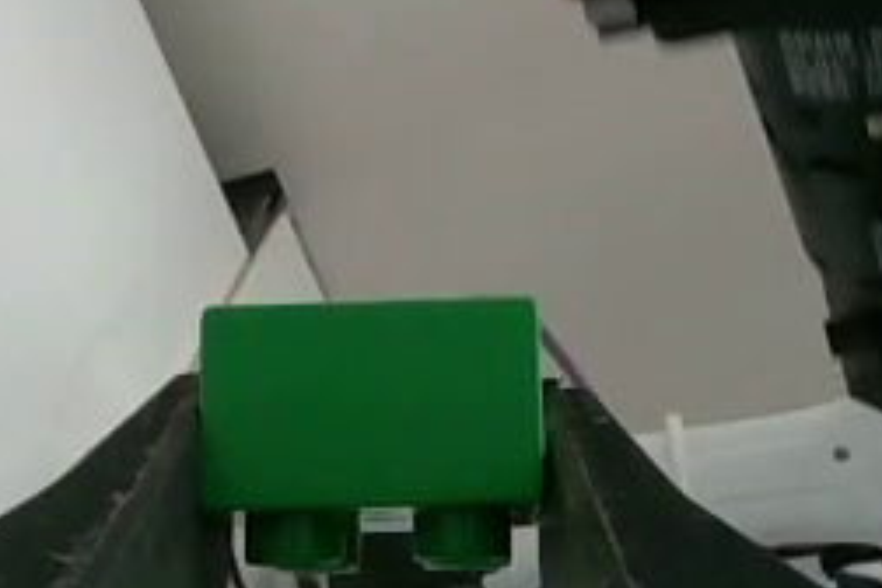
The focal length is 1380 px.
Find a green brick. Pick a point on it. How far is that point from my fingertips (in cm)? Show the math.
Where the fingertips would meet: pixel (381, 407), depth ≈ 14.9 cm
Green brick: pixel (341, 407), depth ≈ 12.9 cm
Ahead = object depth - fingertip depth = 12.9 - 14.9 = -2.0 cm
Right of the fingertips ≈ -0.3 cm
Down from the fingertips ≈ -0.3 cm
Distance = √(ahead² + right² + down²) = √((-2.0)² + (-0.3)² + (-0.3)²) = 2.0 cm
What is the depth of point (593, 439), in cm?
12.2
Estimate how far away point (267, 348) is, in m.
0.132
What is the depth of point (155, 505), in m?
0.107
